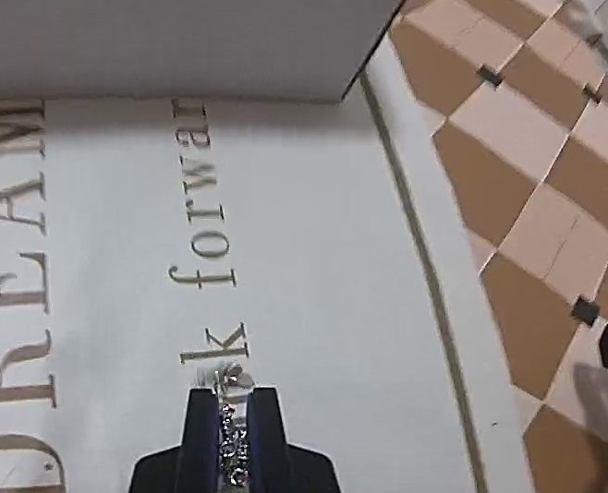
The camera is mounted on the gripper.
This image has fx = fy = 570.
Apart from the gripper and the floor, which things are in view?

A white lettered surface, a pale box-like object and a shiny silver strand resembling jewellery are in view.

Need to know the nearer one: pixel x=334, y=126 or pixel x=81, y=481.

pixel x=81, y=481

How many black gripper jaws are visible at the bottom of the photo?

Two black gripper jaws are visible.

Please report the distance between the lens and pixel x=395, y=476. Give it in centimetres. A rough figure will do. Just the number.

16

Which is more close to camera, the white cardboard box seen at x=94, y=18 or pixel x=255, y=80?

white cardboard box seen at x=94, y=18

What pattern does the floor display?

The floor displays a geometric tiled pattern of brown and pale pink shapes with small dark squares.

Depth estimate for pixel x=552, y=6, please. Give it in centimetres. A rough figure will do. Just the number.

33

